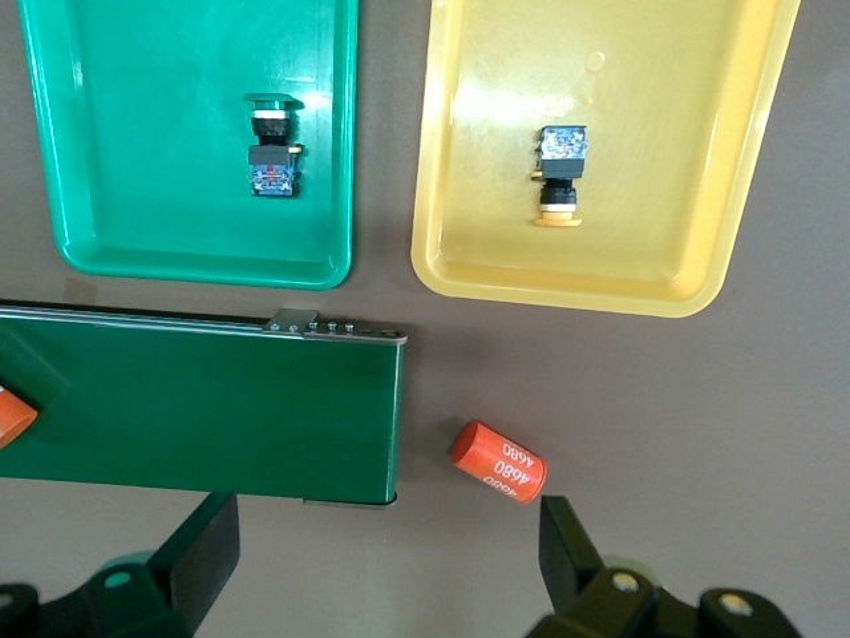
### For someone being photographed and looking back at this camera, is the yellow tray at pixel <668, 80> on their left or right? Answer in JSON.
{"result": "left"}

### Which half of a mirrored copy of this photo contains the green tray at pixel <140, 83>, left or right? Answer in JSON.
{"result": "right"}

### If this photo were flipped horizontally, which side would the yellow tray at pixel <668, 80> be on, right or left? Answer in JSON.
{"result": "left"}

